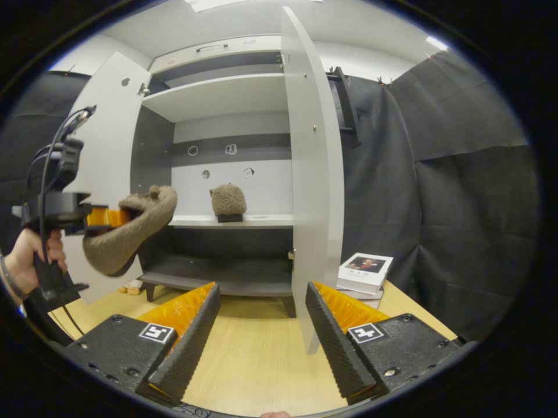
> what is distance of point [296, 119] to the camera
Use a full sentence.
The distance between the camera and point [296, 119] comes out to 0.301 meters.
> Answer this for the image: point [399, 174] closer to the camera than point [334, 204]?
No
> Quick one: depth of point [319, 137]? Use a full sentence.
Relative to the camera, point [319, 137] sits at a depth of 0.172 meters.
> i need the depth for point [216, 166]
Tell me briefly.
In camera coordinates, point [216, 166] has a depth of 0.679 meters.
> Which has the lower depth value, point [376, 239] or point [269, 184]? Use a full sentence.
Comparing point [376, 239] with point [269, 184], the nearer to the camera is point [269, 184].
